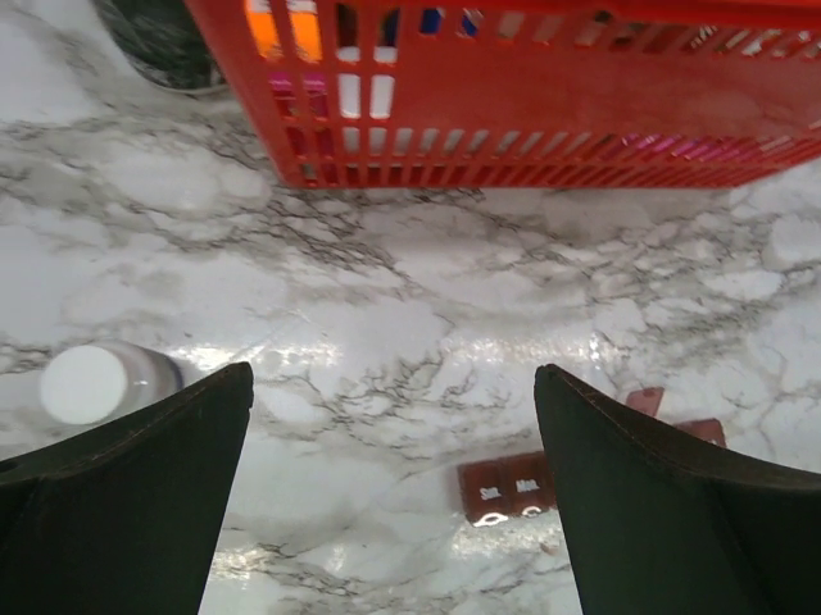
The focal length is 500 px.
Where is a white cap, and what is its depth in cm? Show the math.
Pixel: (84, 383)
Endpoints: (40, 389), (127, 380)
Size in the image = √((127 - 40)² + (389 - 380)²) = 87 px
Real size ≈ 3.9 cm
Distance from the camera = focal length × real size / size in the image = 500 × 3.9 / 87 = 22.4 cm
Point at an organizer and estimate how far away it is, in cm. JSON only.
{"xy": [526, 92], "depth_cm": 23.8}
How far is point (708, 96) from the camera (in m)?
0.250
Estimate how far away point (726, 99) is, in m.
0.254
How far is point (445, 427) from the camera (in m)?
0.353
